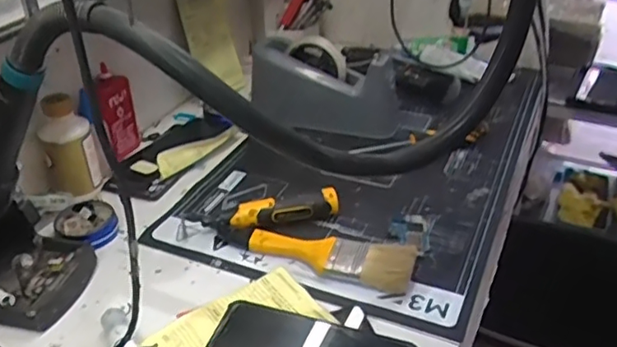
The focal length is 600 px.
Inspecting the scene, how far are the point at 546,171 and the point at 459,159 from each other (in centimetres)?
80.9

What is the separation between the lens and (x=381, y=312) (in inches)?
20.96

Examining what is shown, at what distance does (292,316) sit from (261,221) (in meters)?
0.150

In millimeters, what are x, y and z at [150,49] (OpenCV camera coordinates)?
(-101, -79, 382)

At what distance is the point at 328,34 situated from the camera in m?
1.216

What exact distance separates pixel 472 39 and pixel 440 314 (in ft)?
2.371

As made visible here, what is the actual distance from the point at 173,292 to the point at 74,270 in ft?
0.310

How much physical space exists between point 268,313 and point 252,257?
0.310 feet

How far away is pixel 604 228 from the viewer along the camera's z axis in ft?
4.362

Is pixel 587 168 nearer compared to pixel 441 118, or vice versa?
pixel 441 118

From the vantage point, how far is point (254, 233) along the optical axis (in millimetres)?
616

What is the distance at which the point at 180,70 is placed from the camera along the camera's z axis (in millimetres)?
379

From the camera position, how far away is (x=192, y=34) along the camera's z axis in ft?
2.957

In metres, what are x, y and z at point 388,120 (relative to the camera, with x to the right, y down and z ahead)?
(0.112, -0.074, 0.836)

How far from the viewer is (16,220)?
56.7 centimetres

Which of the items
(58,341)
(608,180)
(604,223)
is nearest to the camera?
(58,341)

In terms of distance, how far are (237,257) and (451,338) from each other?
22.3 centimetres

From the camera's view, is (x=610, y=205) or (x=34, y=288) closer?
(x=34, y=288)

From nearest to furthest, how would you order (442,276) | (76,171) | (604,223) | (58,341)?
1. (58,341)
2. (442,276)
3. (76,171)
4. (604,223)

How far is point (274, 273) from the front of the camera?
56.7 centimetres

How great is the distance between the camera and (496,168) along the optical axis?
744 mm

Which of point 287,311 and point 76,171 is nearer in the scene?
point 287,311

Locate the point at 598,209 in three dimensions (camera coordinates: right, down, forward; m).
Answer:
(0.645, 0.080, 1.329)
